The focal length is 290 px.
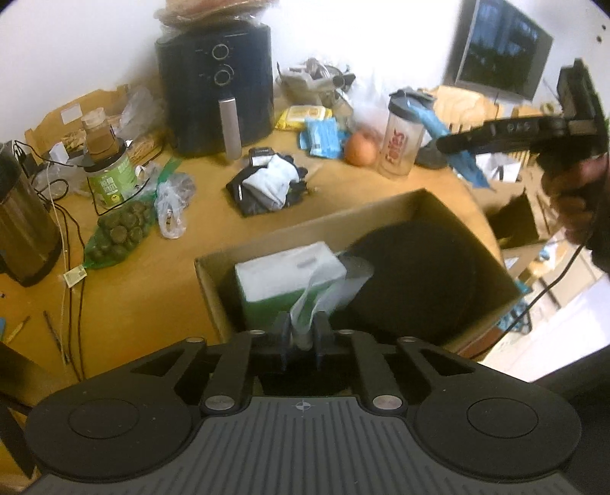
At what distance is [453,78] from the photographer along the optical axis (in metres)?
0.97

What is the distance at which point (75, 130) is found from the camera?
583 mm

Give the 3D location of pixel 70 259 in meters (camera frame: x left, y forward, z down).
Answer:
(0.425, 0.388, 0.014)

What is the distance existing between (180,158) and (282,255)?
1.515 ft

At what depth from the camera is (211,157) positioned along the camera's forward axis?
56.7 cm

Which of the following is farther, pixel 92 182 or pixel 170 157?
pixel 170 157

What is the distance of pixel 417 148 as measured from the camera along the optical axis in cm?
49.2

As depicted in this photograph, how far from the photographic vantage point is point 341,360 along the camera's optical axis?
0.09 m

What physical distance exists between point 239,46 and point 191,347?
20.51 inches

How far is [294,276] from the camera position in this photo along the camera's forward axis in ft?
0.73

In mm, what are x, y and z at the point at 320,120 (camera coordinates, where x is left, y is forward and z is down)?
(-41, 601, -303)

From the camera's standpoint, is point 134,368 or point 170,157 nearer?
point 134,368

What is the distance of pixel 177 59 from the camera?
38.1cm

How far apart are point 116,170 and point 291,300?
16.80 inches

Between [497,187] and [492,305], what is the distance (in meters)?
0.64

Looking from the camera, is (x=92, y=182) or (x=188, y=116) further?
(x=188, y=116)

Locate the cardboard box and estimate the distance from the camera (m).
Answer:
[438, 208], 0.274 m

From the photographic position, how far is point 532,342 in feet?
3.42

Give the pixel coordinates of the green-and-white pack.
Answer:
(283, 276)
